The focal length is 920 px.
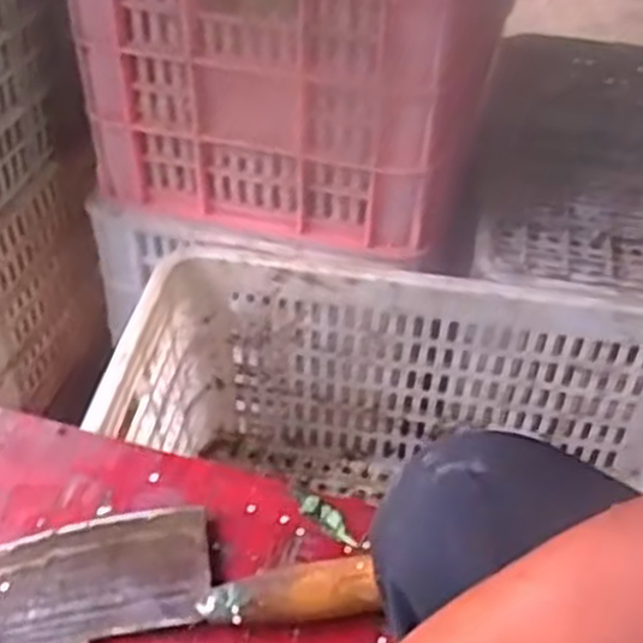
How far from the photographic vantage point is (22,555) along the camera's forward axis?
54.8 centimetres

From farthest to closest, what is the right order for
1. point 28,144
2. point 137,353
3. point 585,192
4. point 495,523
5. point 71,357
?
point 71,357
point 585,192
point 28,144
point 137,353
point 495,523

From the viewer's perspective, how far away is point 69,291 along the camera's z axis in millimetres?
1055

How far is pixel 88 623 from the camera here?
517 millimetres

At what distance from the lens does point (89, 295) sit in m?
1.09

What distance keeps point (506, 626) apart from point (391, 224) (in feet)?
1.76

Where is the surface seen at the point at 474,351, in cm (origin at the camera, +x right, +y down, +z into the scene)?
(14.5, 2.9, 88.2)

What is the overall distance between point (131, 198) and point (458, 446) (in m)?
0.52

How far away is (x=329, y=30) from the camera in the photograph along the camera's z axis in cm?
73.0

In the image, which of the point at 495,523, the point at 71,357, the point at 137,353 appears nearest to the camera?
the point at 495,523

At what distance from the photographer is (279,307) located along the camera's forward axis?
884 mm

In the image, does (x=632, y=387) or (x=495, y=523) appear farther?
(x=632, y=387)

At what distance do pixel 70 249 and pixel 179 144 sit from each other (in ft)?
0.89

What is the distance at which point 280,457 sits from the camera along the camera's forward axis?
3.348 feet

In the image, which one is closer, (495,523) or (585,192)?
(495,523)

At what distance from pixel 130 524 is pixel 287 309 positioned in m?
0.36

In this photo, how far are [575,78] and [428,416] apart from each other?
0.46 m

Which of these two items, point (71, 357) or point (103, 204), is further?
point (71, 357)

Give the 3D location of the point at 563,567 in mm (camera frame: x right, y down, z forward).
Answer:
(92, 94, 355)

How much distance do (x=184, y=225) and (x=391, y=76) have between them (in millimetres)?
251

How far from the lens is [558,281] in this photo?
33.33 inches

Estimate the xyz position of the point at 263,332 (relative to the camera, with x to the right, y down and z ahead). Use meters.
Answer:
(-0.058, 0.011, 0.916)

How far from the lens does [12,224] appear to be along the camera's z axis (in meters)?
0.90
